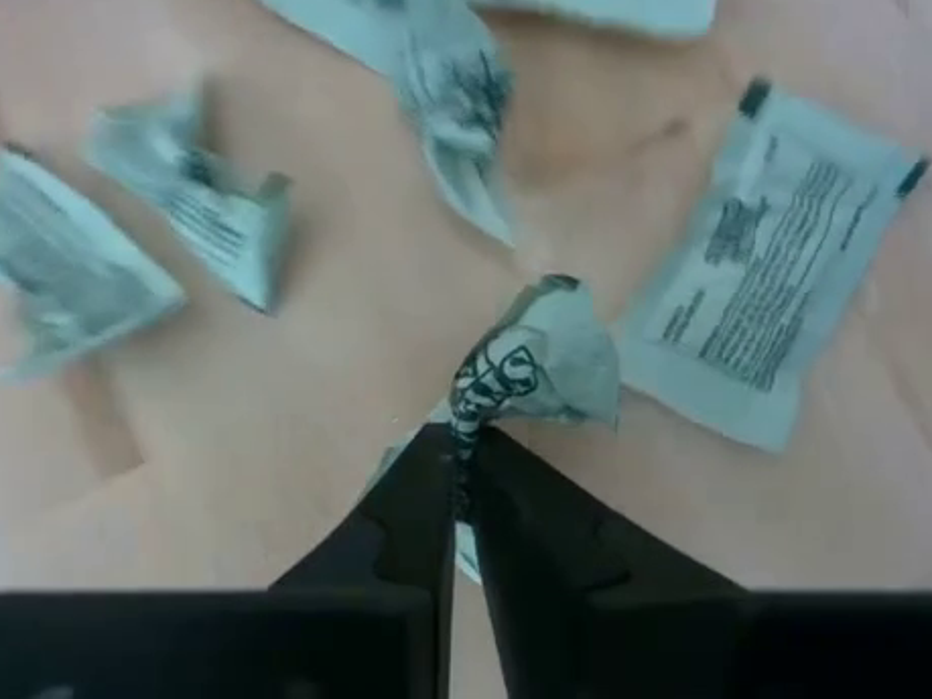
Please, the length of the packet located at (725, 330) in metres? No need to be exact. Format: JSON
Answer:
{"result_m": 0.06}
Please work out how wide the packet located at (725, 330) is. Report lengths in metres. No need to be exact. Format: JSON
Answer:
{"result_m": 0.03}
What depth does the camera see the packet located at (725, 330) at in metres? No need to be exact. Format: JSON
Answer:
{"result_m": 0.11}
